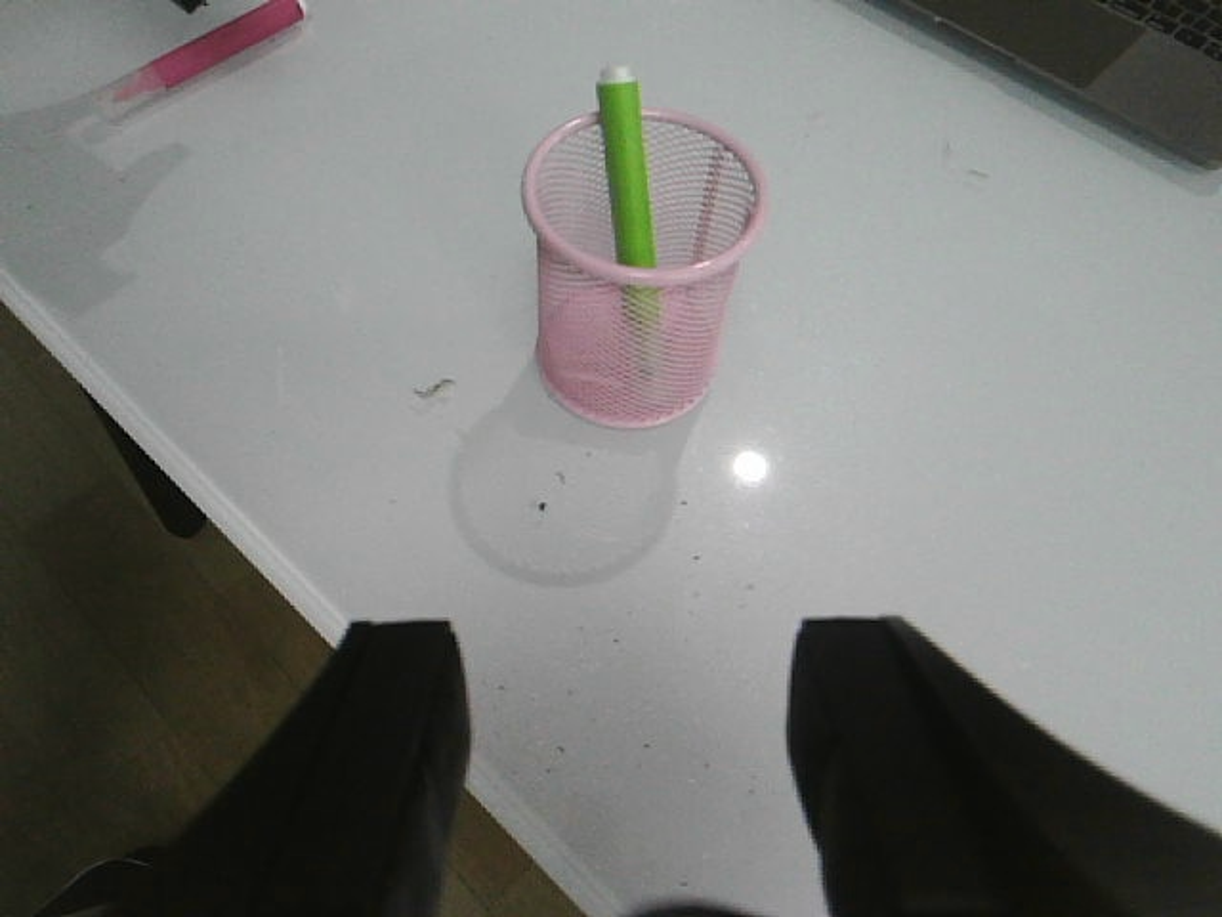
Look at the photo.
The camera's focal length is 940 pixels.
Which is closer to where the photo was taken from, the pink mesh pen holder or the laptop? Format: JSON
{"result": "pink mesh pen holder"}
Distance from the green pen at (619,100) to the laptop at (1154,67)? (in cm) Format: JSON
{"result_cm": 37.1}
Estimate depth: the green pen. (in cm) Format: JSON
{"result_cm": 34.1}
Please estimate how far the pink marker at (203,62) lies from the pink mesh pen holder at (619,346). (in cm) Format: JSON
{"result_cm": 31.7}
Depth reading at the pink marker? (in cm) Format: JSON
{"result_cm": 50.9}
